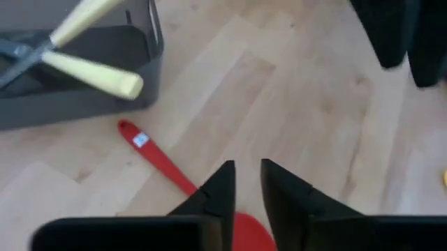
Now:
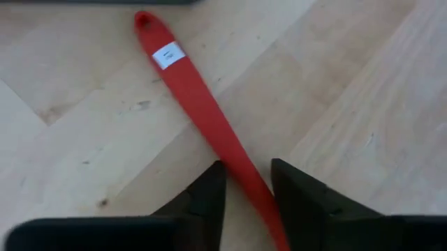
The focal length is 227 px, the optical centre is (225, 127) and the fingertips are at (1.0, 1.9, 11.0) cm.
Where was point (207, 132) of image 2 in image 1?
[164, 171]
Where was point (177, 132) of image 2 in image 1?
[149, 174]
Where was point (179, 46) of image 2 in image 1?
[144, 133]
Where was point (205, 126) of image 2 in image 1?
[164, 168]
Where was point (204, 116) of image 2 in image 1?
[161, 164]
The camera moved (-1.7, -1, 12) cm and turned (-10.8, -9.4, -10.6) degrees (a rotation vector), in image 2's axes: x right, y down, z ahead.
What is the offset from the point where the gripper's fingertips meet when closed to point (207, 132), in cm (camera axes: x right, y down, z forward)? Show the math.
Same point in image 1: (164, 171)
Lens distortion: small
Corrected for the turn = (164, 171) rotated by (10.8, 9.4, 10.6) degrees = (200, 119)
Shift in y = 119 - 132 = -13 px
Pixels from centre = 119 - 127 = -8 px
Depth = (focal length * move down - pixels from centre * move ahead) / shift = (227 * (-1) - (-8) * 12) / (-13) = (-227 - (-96)) / (-13) = -131 / (-13) = 10.1 cm
Right of the camera = (x - centre x) * depth / focal length = (207 - 225) * 10.1 / 227 = -0.8 cm
Down from the camera = (y - centre y) * depth / focal length = (132 - 127) * 10.1 / 227 = 0.2 cm
From the fingertips = (right, down, depth) - fingertips = (-0.8, 0.2, 10.1) - (1.0, 1.9, 11.0) = (-1.8, -1.7, -0.9) cm
Between the fingers? no
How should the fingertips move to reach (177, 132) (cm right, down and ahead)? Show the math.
Same point in image 1: (149, 174)
Lens distortion: small, but the parallax is too slight for a reliable depth
Depth by eye: about 10.9 cm
Right of the camera = (x - centre x) * depth / focal length = (177 - 225) * 10.9 / 227 = -2.3 cm
Down from the camera = (y - centre y) * depth / focal length = (132 - 127) * 10.9 / 227 = 0.2 cm
From the fingertips = (right, down, depth) - fingertips = (-2.3, 0.2, 10.9) - (1.0, 1.9, 11.0) = (-3.3, -1.7, -0.1) cm
Between the fingers? maybe
